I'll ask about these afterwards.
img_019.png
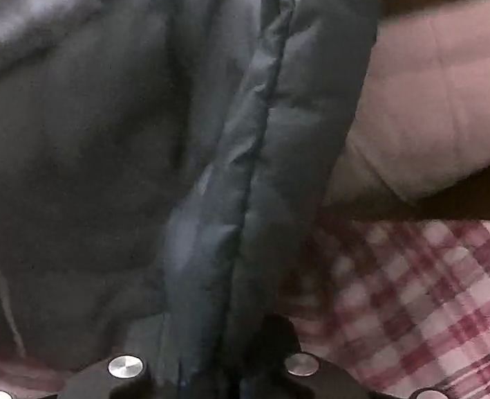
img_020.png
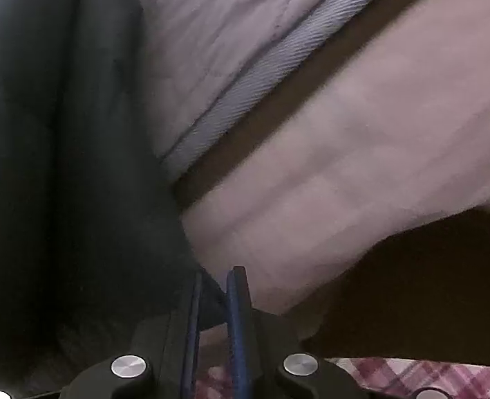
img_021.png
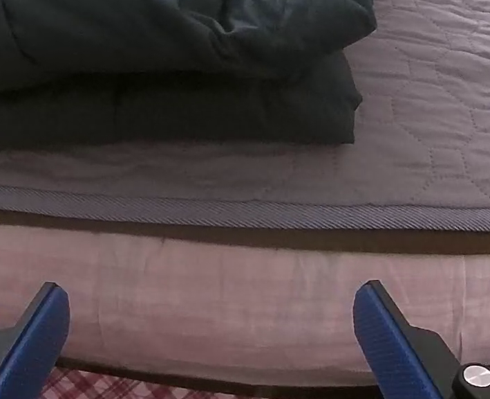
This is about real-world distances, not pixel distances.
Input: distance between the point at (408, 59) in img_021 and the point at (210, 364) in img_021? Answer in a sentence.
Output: The point at (210, 364) in img_021 lies at a distance from the point at (408, 59) in img_021 of about 212 mm.
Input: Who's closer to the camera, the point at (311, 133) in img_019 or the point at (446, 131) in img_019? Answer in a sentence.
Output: Of the point at (311, 133) in img_019 and the point at (446, 131) in img_019, nearest the camera position is the point at (311, 133) in img_019.
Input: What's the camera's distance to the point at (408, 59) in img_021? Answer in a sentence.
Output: The camera depth at the point at (408, 59) in img_021 is 245 mm.
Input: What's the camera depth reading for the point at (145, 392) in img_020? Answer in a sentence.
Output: The photo places the point at (145, 392) in img_020 at a depth of 73 mm.
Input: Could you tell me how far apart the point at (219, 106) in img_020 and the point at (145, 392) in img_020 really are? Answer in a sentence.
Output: Taking depth into account, the point at (219, 106) in img_020 and the point at (145, 392) in img_020 are 124 mm apart.
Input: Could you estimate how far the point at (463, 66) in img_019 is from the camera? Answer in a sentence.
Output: The point at (463, 66) in img_019 appears at a camera distance of 140 mm.
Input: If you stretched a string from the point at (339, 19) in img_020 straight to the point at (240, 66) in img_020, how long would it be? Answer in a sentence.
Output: As the crow flies, the point at (339, 19) in img_020 to the point at (240, 66) in img_020 is 44 mm.
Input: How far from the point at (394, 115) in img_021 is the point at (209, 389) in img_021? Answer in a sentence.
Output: In the real scene, the point at (209, 389) in img_021 and the point at (394, 115) in img_021 are separated by 186 mm, point to point.
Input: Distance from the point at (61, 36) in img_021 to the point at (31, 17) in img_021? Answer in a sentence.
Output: Taking depth into account, the point at (31, 17) in img_021 and the point at (61, 36) in img_021 are 14 mm apart.
